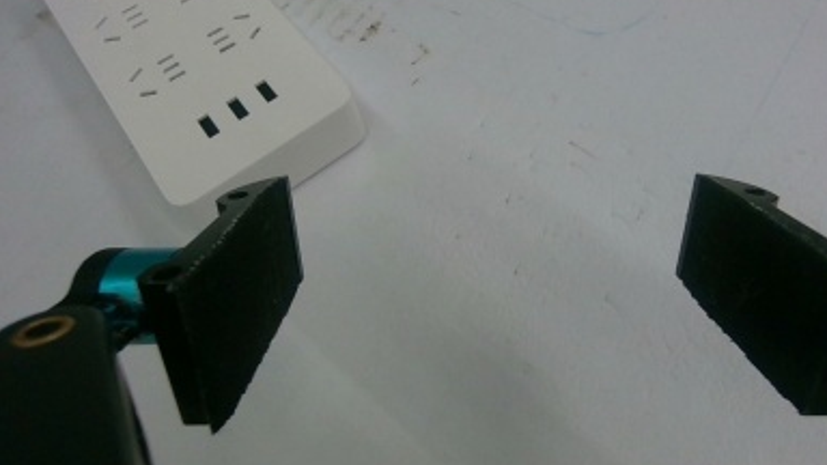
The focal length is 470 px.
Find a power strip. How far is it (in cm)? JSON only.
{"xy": [231, 102], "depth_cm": 19.9}
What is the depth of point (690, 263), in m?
0.103
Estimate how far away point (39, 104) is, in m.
0.240
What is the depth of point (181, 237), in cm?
20.6
